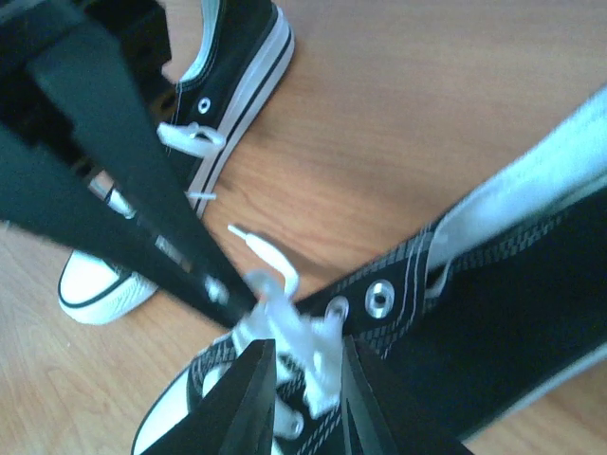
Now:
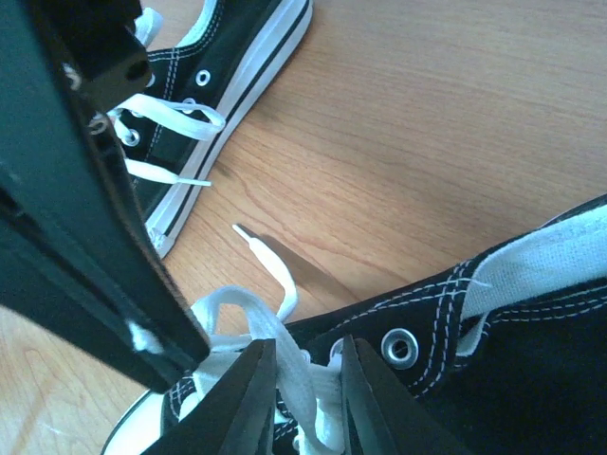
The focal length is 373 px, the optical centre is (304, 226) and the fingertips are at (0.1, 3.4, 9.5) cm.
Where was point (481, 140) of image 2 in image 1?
[443, 136]
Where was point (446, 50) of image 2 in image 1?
[409, 66]
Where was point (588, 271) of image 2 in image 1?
[519, 213]
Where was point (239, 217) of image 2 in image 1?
[243, 223]
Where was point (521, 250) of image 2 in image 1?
[468, 207]
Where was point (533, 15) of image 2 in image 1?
[476, 31]
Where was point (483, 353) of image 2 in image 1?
[447, 295]
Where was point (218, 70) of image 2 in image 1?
[217, 98]
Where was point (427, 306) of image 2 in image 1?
[399, 266]
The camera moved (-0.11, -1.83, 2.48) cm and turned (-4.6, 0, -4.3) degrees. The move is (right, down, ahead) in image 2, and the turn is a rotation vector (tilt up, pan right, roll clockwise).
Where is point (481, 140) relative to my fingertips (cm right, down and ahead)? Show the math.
Same point in image 1: (443, 136)
Lens distortion: small
With the camera's turn undone = (443, 136) rotated by (4.6, 0, 4.3) degrees = (454, 115)
Disparity in x = 454 - 481 = -27 px
Pixels from centre = 454 - 304 = 150 px
Depth = (focal length · move right - pixels from centre · move ahead) / disparity = (373 · (-0.11) - 150 · 2.48) / (-27) = (-41.03 - 372) / (-27) = -413.03 / (-27) = 15.3 cm
Right of the camera = (x - centre x) · depth / focal length = (481 - 304) · 15.3 / 373 = 7.3 cm
Down from the camera = (y - centre y) · depth / focal length = (140 - 226) · 15.3 / 373 = -3.5 cm
Offset = (right, down, depth) - fingertips = (7.3, -3.5, 15.3) - (0.1, 3.4, 9.5) = (7.2, -6.9, 5.8) cm
Would closing now pinch that exact spot? no
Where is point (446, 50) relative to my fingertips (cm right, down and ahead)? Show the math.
Same point in image 1: (409, 66)
Lens distortion: small
With the camera's turn undone = (409, 66) rotated by (4.6, 0, 4.3) degrees = (426, 38)
Disparity in x = 426 - 446 = -20 px
Pixels from centre = 426 - 304 = 122 px
Depth = (focal length · move right - pixels from centre · move ahead) / disparity = (373 · (-0.11) - 122 · 2.48) / (-20) = (-41.03 - 302.56) / (-20) = -343.59 / (-20) = 17.2 cm
Right of the camera = (x - centre x) · depth / focal length = (446 - 304) · 17.2 / 373 = 6.5 cm
Down from the camera = (y - centre y) · depth / focal length = (50 - 226) · 17.2 / 373 = -8.1 cm
Offset = (right, down, depth) - fingertips = (6.5, -8.1, 17.2) - (0.1, 3.4, 9.5) = (6.4, -11.5, 7.7) cm
Would closing now pinch that exact spot? no
